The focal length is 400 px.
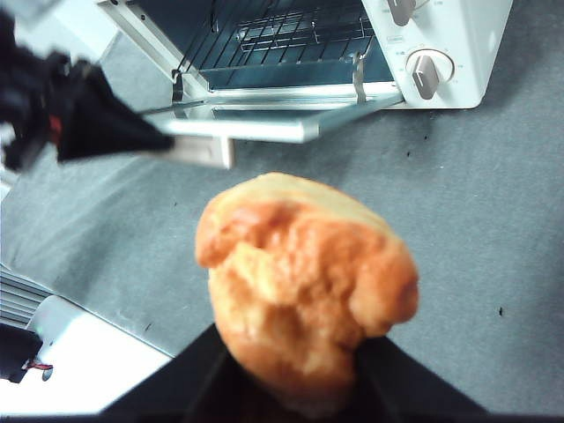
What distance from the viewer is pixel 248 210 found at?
0.273 ft

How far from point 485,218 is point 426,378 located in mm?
282

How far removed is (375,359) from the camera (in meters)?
0.081

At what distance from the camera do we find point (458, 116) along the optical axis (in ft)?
1.239

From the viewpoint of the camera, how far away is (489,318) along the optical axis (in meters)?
0.288

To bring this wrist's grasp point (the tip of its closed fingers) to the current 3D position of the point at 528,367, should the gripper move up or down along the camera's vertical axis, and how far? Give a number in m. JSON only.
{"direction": "down", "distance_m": 0.074}

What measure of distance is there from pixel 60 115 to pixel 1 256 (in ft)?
1.723

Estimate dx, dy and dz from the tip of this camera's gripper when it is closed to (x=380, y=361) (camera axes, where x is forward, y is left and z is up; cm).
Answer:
(-4.3, -1.7, -0.1)

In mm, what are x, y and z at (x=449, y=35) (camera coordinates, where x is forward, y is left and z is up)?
(284, -114, 124)

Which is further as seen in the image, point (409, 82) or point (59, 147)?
point (409, 82)

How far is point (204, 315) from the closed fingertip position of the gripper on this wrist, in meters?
0.315

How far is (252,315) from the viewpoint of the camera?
7.7 cm

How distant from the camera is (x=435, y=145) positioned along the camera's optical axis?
1.232 ft

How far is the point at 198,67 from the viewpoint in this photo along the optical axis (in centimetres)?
51.0

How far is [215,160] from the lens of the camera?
1.100 ft

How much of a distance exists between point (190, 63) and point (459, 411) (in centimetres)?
50.9

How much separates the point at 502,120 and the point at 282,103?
23.1cm

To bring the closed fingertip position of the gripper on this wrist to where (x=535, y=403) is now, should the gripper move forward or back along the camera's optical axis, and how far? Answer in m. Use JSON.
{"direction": "forward", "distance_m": 0.129}

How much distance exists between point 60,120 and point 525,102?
0.387 meters

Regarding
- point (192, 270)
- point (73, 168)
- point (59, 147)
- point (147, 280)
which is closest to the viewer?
point (59, 147)

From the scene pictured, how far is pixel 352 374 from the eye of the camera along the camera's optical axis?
82mm

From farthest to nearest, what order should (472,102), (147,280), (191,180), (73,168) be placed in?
(73,168)
(191,180)
(147,280)
(472,102)

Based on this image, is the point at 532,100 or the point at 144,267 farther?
the point at 144,267

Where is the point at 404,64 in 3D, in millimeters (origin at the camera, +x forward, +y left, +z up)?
(325, -94, 118)

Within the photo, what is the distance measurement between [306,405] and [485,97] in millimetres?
374

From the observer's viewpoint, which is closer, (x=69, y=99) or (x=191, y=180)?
(x=69, y=99)

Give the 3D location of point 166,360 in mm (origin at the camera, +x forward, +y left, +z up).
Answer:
(412, 127, -156)
